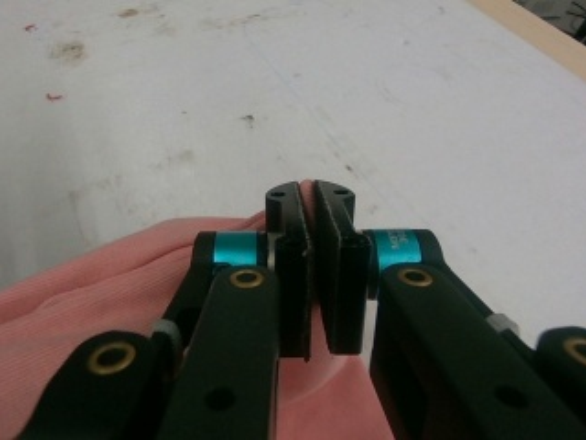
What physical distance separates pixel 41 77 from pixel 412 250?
0.990ft

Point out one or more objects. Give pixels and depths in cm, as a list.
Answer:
- pink cloth [17, 349]: 12.2 cm

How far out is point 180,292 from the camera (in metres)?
0.08

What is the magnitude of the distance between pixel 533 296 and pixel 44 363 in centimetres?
21.5

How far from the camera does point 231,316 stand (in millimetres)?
63

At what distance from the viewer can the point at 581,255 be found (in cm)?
22.1

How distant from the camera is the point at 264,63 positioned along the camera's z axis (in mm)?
300

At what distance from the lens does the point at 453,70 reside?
30.9 centimetres

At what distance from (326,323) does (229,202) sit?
143 millimetres

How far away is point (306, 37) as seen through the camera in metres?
0.32

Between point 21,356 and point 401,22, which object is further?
point 401,22

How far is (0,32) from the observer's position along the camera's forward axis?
0.30m

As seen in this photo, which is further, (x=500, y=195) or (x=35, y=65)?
(x=35, y=65)

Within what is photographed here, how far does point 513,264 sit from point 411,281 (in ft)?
0.56

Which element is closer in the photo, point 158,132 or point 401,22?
point 158,132

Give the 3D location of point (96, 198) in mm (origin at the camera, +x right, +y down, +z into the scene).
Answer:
(-112, -12, 219)

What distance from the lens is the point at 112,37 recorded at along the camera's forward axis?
0.31 metres

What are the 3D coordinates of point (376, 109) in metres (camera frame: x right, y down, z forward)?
(0.057, -0.076, 0.278)
